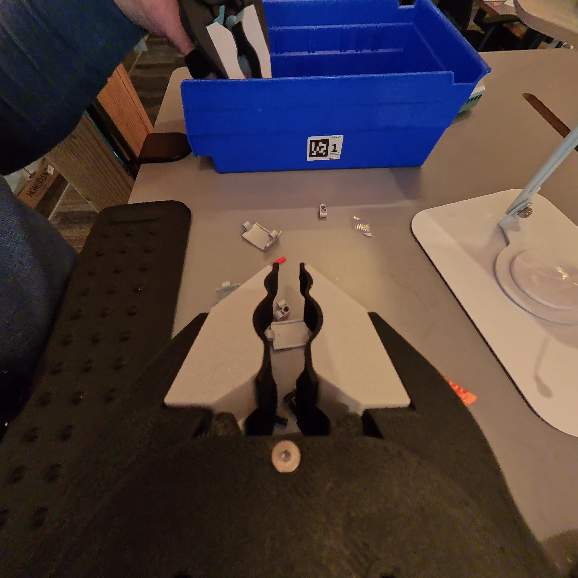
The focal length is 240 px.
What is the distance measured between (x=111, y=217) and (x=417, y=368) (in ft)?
0.991

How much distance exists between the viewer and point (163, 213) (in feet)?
0.831

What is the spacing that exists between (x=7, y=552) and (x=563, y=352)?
0.396 meters

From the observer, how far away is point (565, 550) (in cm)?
14.6

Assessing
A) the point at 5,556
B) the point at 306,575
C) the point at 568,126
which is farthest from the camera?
the point at 568,126

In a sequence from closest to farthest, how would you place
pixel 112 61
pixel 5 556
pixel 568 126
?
pixel 5 556 → pixel 112 61 → pixel 568 126

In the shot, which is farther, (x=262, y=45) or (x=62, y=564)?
(x=262, y=45)

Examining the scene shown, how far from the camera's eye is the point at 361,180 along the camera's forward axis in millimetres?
303

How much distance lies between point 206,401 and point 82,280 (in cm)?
22.8

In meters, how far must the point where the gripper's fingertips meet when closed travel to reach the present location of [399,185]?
0.228

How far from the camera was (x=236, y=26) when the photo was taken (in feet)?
0.815

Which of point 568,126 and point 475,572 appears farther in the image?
point 568,126

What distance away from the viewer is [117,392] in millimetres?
172

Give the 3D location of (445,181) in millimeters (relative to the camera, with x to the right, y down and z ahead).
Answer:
(193, -133, 299)

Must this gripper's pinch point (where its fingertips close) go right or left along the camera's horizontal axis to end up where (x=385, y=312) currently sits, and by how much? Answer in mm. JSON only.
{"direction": "right", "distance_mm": 88}

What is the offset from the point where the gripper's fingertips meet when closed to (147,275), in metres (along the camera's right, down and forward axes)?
(-0.128, 0.003, 0.066)

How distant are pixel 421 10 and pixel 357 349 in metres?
0.466

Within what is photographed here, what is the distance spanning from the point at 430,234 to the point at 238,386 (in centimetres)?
26.5

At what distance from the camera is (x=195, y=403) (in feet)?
0.206

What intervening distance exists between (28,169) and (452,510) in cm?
264.6

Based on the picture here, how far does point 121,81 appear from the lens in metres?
0.488

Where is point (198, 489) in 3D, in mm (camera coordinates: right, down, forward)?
(-17, 37, 45)

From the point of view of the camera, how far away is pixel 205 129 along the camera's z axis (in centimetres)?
25.5

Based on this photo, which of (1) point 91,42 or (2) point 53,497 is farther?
(1) point 91,42

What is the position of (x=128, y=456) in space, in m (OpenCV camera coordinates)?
(-0.035, 0.036, 0.052)

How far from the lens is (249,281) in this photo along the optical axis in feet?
0.368

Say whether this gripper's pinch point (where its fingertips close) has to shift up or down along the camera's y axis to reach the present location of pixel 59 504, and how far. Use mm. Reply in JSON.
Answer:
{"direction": "down", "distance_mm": 142}
